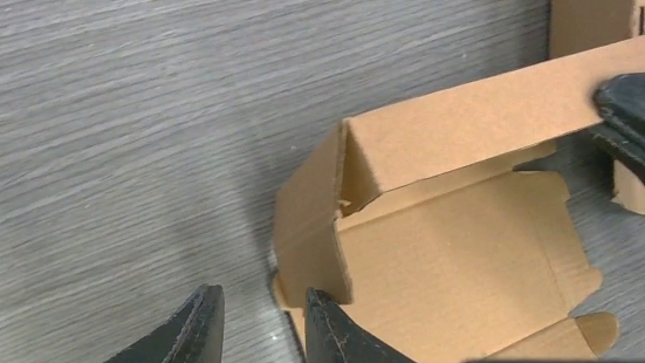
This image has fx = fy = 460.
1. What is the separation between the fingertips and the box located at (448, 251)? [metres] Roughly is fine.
0.12 m
